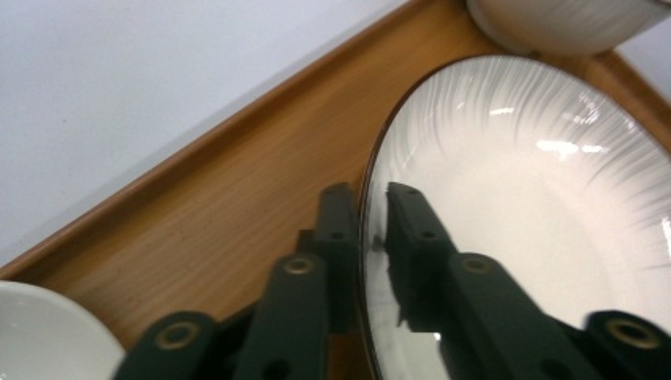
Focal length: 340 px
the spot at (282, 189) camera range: 11.8 centimeters
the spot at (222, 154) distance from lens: 11.3 centimeters
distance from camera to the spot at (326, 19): 16.3 centimeters
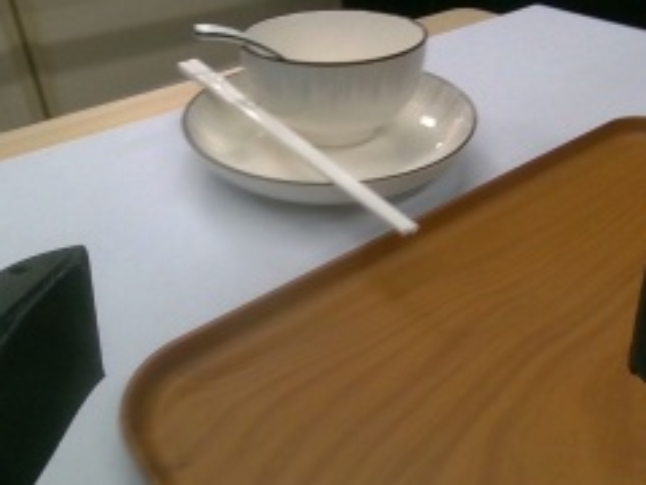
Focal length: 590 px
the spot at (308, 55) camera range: 39.8 centimeters
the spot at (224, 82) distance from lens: 38.4 centimeters
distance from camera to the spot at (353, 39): 39.8 centimeters
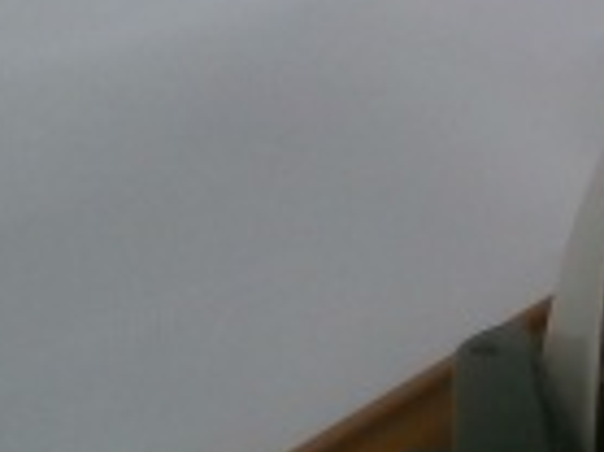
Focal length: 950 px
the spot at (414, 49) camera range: 26.1 centimeters
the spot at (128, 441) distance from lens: 17.7 centimeters
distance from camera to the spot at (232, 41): 23.5 centimeters
